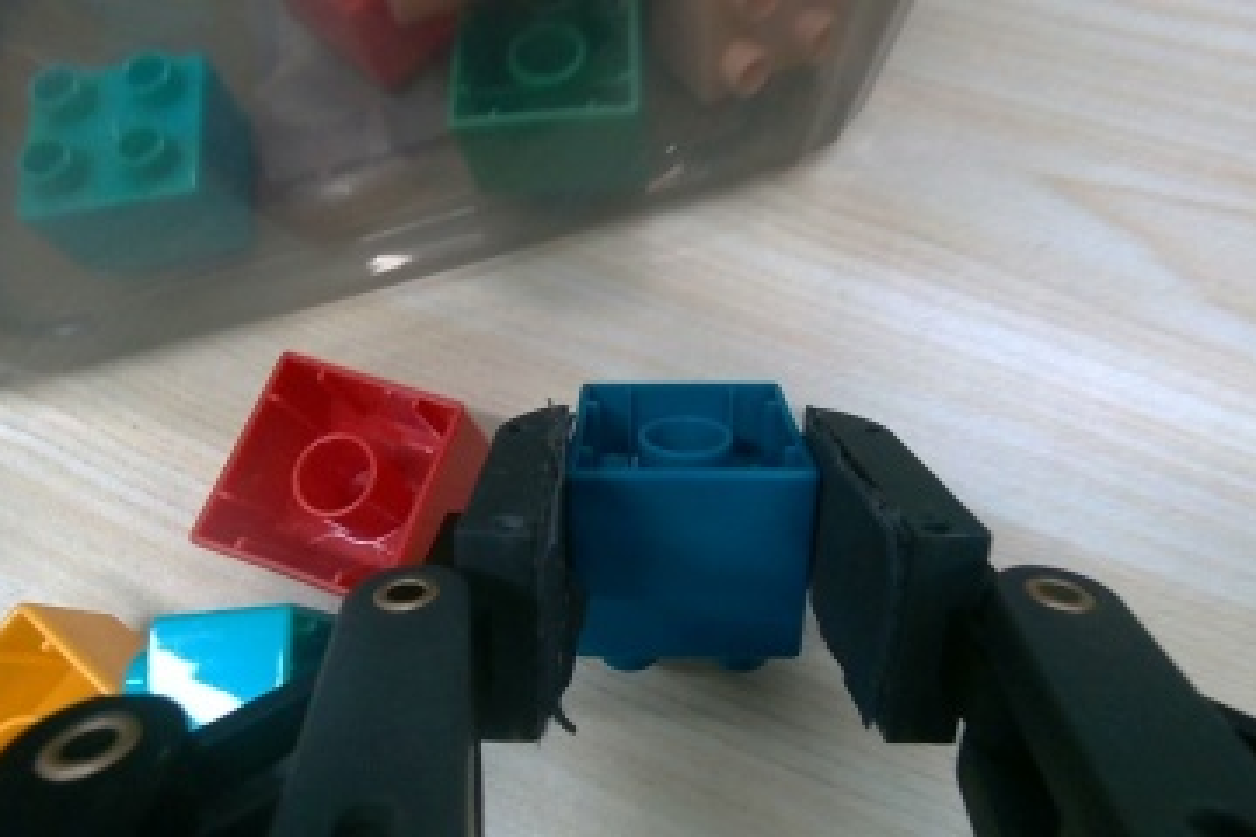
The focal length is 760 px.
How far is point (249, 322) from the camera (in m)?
0.144
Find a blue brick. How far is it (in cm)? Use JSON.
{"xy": [689, 472], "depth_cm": 8.4}
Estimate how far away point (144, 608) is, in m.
0.130
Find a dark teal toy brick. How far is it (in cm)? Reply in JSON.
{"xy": [134, 158], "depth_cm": 13.2}
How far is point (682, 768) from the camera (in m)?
0.116
